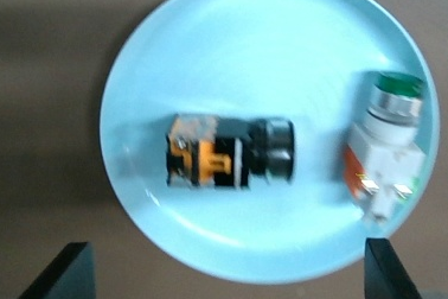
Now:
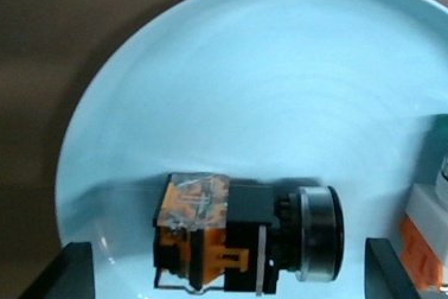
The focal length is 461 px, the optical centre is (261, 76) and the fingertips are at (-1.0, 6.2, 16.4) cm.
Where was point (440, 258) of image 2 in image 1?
[363, 166]
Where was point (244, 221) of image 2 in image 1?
[227, 137]
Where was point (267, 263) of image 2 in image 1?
[242, 166]
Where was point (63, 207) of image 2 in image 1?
[104, 136]
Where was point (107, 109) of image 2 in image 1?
[133, 68]
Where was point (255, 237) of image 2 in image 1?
[233, 147]
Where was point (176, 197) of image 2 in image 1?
[181, 125]
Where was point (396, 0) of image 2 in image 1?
out of view
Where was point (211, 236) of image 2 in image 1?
[205, 147]
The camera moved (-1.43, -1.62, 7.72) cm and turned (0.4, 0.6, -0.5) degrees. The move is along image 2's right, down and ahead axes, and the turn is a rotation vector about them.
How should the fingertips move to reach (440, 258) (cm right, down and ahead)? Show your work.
In image 1: (363, 166)
Lens distortion: small
Corrected for the turn = (363, 166) rotated by (-0.4, -0.6, 0.5) degrees = (357, 170)
Shift in y = 170 − 258 = -88 px
Pixels from centre = 170 − 76 = 94 px
Depth = (focal length × move down − pixels from centre × move ahead) / shift = (461 × (-1.62) − 94 × 7.72) / (-88) = (-746.82 − 725.68) / (-88) = -1472.5 / (-88) = 16.7 cm
Right of the camera = (x − centre x) × depth / focal length = (440 − 261) × 16.7 / 461 = 6.5 cm
Down from the camera = (y − centre y) × depth / focal length = (258 − 76) × 16.7 / 461 = 6.6 cm
From the fingertips = (right, down, depth) − fingertips = (6.5, 6.6, 16.7) − (-1.0, 6.2, 16.4) = (7.5, 0.4, 0.3) cm
Would the fingertips close on that exact spot? no
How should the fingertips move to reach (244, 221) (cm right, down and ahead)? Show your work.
In image 1: (227, 137)
Lens distortion: small
Corrected for the turn = (227, 137) rotated by (-0.4, -0.6, 0.5) degrees = (222, 140)
Shift in y = 140 − 221 = -81 px
Pixels from centre = 140 − 76 = 64 px
Depth = (focal length × move down − pixels from centre × move ahead) / shift = (461 × (-1.62) − 64 × 7.72) / (-81) = (-746.82 − 494.08) / (-81) = -1240.9 / (-81) = 15.3 cm
Right of the camera = (x − centre x) × depth / focal length = (244 − 261) × 15.3 / 461 = -0.6 cm
Down from the camera = (y − centre y) × depth / focal length = (221 − 76) × 15.3 / 461 = 4.8 cm
From the fingertips = (right, down, depth) − fingertips = (-0.6, 4.8, 15.3) − (-1.0, 6.2, 16.4) = (0.4, -1.4, -1.1) cm
Would the fingertips close on that exact spot? maybe
